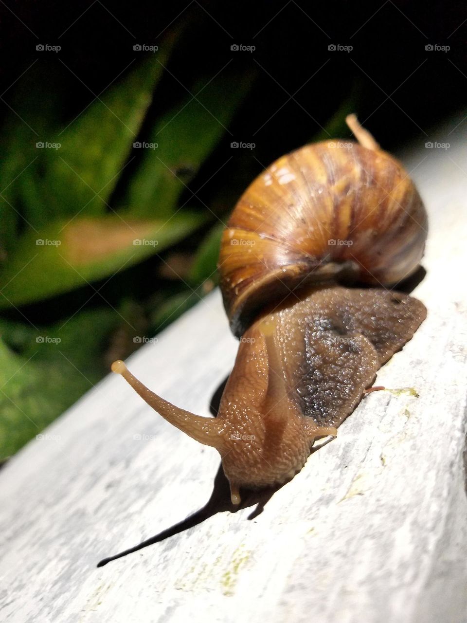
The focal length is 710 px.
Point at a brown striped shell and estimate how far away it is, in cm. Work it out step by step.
Pixel: (319, 226)
Endpoints: (220, 271), (413, 185)
Size in the image = √((413 - 220)² + (271 - 185)²) = 211 px
Real size ≈ 3.3 cm
Distance from the camera = focal length × real size / size in the image = 710 × 3.3 / 211 = 11.1 cm
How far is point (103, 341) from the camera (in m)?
0.16
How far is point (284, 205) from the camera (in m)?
0.11
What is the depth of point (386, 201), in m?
0.11
